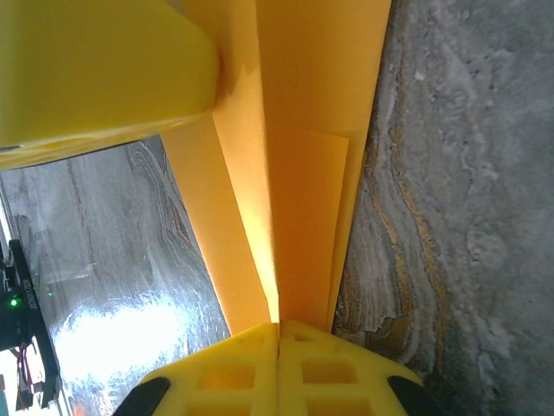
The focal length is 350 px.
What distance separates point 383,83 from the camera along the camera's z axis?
0.072m

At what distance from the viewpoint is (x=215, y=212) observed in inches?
4.40

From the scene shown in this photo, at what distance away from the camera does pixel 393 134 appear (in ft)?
0.234

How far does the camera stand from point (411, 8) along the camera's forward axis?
67mm

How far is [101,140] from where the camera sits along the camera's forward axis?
0.065 meters

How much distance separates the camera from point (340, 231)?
0.081 m

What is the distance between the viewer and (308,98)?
0.076m

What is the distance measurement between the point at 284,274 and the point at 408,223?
0.102 ft

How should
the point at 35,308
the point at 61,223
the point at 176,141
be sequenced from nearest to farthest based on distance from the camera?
1. the point at 176,141
2. the point at 61,223
3. the point at 35,308

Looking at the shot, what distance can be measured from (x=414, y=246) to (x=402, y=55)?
0.038m

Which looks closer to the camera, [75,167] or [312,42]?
[312,42]

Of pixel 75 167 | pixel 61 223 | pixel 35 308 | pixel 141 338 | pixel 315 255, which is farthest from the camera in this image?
pixel 35 308

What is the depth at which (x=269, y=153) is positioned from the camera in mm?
80

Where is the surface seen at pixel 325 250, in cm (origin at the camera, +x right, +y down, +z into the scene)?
(1.1, 1.0, 8.2)

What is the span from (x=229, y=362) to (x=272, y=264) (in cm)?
2.4

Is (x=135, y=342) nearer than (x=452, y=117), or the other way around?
(x=452, y=117)

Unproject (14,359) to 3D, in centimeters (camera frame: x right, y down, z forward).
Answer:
(-29.7, 17.2, 39.3)

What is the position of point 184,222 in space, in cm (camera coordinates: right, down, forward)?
(-3.6, 0.6, 13.4)

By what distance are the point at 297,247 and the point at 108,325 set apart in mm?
177

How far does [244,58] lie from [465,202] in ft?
0.180

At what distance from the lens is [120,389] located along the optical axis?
20.3cm

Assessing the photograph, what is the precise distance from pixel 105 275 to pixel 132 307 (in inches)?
1.54

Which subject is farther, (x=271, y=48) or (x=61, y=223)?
(x=61, y=223)
